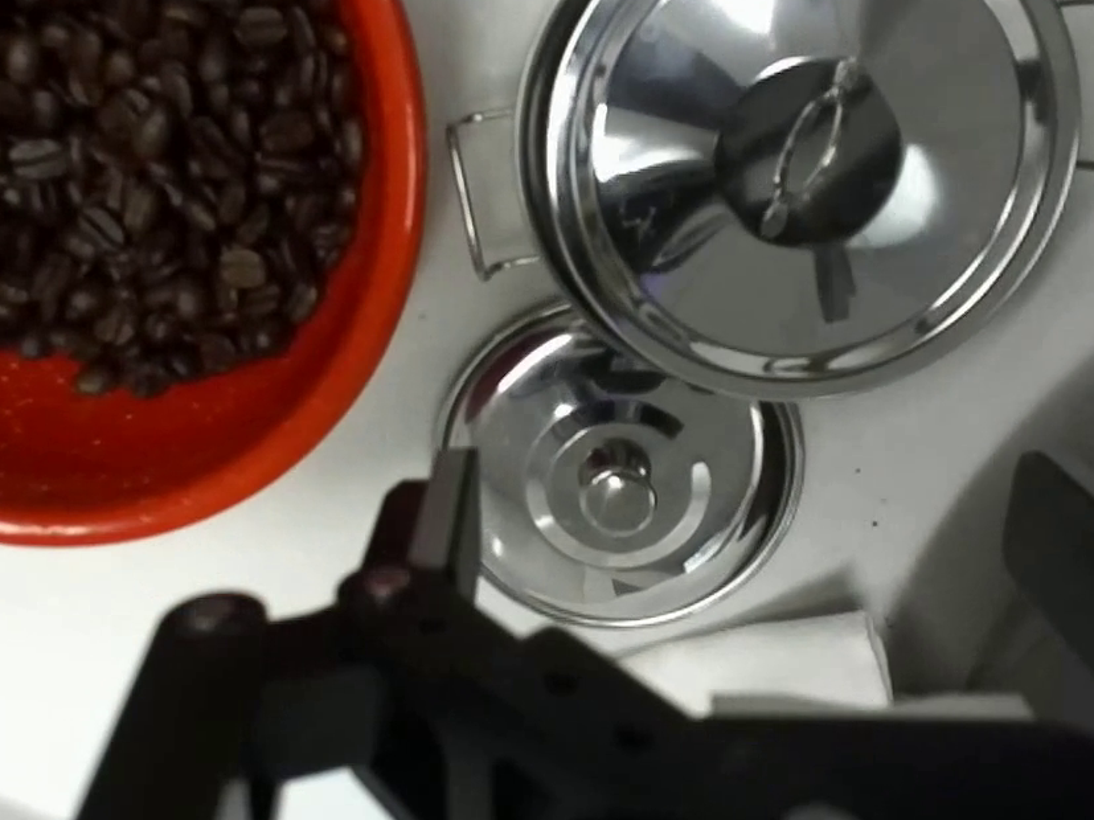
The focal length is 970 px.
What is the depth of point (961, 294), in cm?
18.5
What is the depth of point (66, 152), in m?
0.207
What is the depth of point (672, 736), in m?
0.085
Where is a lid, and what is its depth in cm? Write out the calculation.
Pixel: (640, 468)
Opposite edges: (447, 412), (764, 555)
Size in the image = √((764 - 447)² + (555 - 412)²) = 348 px
Actual size ≈ 8.6 cm
Depth = focal length × actual size / size in the image = 970 × 8.6 / 348 = 24.0 cm
